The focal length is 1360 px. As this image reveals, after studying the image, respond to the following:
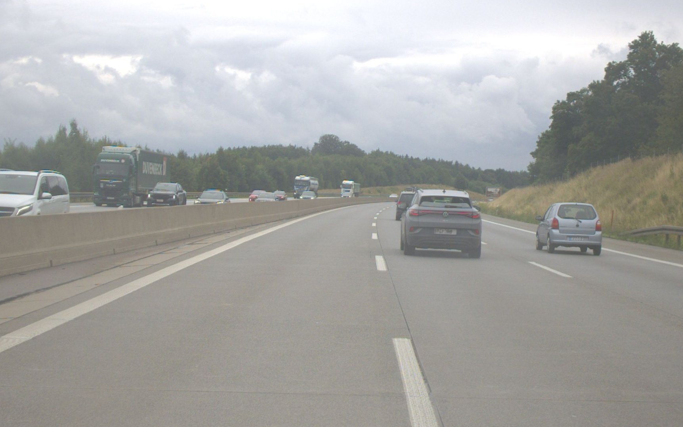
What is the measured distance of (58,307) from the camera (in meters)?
16.4

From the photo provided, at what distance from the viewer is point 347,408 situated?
9.55 meters

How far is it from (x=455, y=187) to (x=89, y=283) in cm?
1197

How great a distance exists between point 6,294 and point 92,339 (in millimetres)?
5610

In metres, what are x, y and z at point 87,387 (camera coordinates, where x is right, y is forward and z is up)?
(-1.90, 10.21, -1.29)

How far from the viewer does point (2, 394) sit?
32.1 ft

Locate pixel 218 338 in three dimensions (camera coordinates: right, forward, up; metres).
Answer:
(-1.22, 13.52, -1.23)

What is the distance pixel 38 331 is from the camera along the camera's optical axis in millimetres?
13760

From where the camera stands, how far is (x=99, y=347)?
12.6 m

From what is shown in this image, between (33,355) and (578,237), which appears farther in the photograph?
(578,237)

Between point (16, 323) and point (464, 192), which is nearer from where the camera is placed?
point (16, 323)

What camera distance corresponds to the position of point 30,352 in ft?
40.2

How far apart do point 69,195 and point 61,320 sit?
2410 cm

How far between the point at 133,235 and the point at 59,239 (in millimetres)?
6049

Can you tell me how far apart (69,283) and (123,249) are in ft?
29.3

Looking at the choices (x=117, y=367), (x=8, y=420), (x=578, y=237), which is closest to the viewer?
(x=8, y=420)

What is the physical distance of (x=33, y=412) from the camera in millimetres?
9084

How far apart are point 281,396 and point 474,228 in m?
20.6

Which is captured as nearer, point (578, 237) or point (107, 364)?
point (107, 364)

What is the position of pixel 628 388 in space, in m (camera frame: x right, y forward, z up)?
(2.27, 10.80, -1.38)

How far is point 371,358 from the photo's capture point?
40.4 feet

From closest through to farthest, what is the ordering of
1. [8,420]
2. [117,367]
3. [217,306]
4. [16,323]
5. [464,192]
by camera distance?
[8,420] < [117,367] < [16,323] < [217,306] < [464,192]

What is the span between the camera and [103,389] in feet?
33.1
